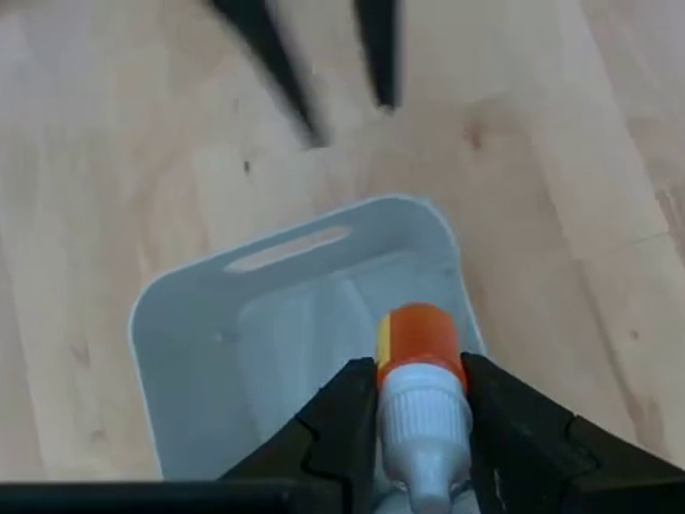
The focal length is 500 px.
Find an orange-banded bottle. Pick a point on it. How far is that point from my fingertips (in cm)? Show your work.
Where the fingertips would meet: at (412, 369), depth ≈ 11.0 cm
Orange-banded bottle: at (421, 379), depth ≈ 8.4 cm
Ahead = object depth - fingertip depth = 8.4 - 11.0 = -2.6 cm
Right of the fingertips ≈ -0.1 cm
Down from the fingertips ≈ -0.3 cm
Total distance = sqrt(ahead^2 + right^2 + down^2) = sqrt((-2.6)^2 + (-0.1)^2 + (-0.3)^2) = 2.6 cm
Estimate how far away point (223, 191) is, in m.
0.291
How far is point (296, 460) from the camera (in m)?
0.063
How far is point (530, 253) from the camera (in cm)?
25.0
